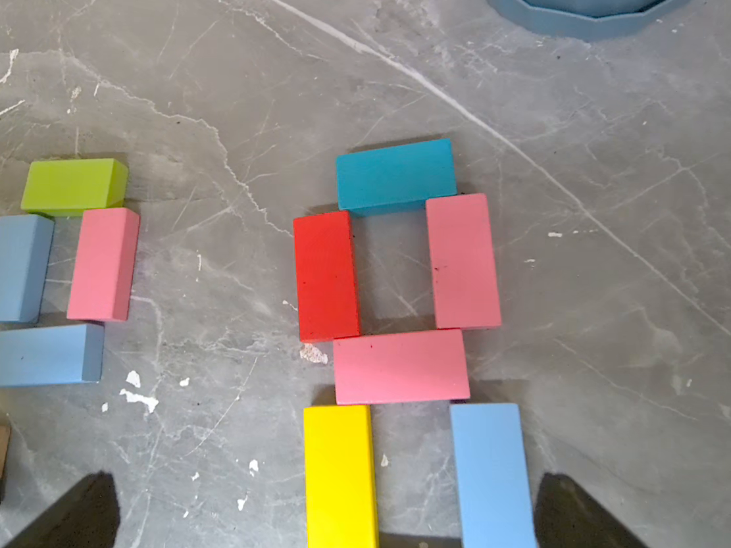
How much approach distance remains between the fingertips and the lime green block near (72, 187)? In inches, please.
About 7.5 in.
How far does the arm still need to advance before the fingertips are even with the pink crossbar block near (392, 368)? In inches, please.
About 3.8 in.
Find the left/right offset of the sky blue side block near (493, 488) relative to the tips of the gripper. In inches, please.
2.8 in right.
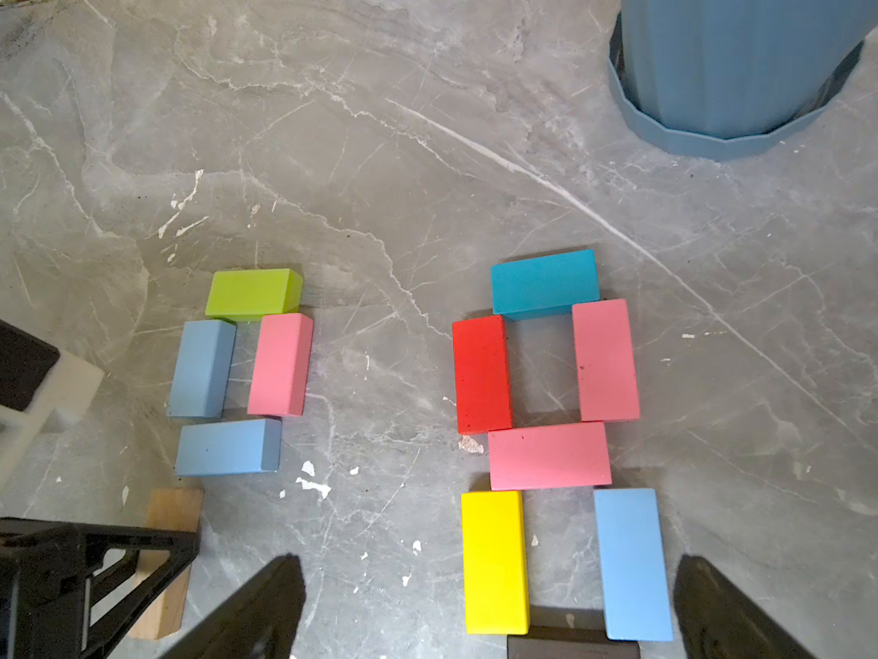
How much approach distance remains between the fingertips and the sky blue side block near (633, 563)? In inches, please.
About 2.4 in.
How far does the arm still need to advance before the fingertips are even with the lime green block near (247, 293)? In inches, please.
About 7.4 in.
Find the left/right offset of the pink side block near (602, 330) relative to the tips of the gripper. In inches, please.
2.5 in right.
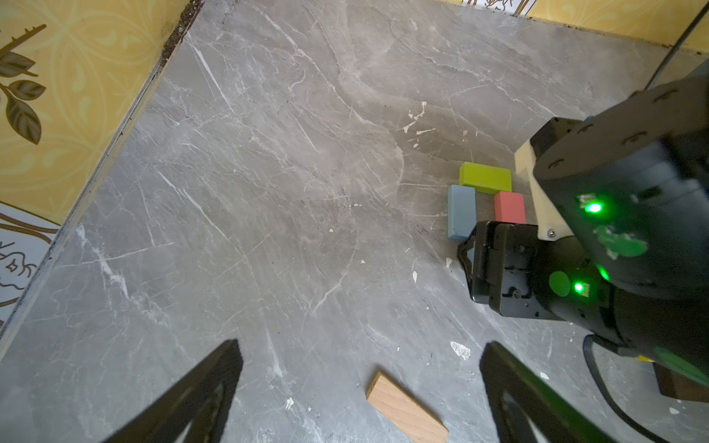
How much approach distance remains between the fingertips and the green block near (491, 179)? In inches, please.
About 9.1 in.
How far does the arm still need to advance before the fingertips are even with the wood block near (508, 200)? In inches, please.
About 8.3 in.
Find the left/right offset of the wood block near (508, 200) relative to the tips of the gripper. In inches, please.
7.2 in right.
